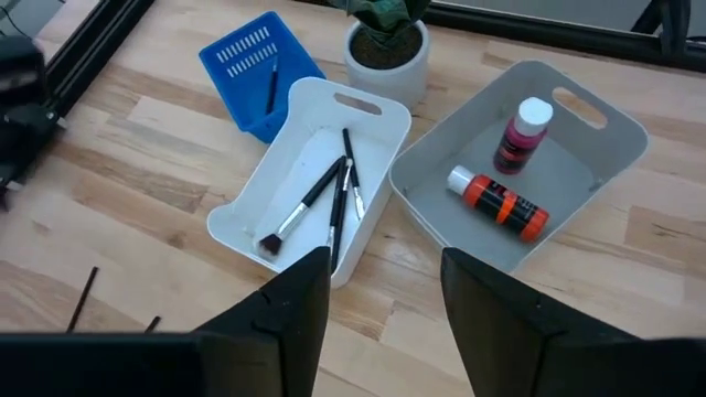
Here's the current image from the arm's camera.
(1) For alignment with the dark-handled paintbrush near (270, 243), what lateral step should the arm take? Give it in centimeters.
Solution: Left by 10.0 centimeters.
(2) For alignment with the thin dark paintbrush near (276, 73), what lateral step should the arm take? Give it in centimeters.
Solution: Left by 11.8 centimeters.
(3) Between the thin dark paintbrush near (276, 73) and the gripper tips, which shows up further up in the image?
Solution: The thin dark paintbrush near (276, 73).
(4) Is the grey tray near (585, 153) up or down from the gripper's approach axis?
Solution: Down.
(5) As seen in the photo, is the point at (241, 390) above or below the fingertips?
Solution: Below.
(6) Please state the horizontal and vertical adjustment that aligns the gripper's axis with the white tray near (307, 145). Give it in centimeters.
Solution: Left by 6.8 centimeters, then down by 3.5 centimeters.
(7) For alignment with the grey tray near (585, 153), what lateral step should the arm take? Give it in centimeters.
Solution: Right by 22.8 centimeters.
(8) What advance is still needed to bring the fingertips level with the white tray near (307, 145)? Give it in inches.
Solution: Roughly 13.4 inches.
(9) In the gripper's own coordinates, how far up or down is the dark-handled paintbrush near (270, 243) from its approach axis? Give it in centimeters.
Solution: Down by 12.2 centimeters.
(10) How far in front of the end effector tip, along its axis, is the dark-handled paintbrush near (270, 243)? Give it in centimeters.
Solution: Roughly 24.8 centimeters.
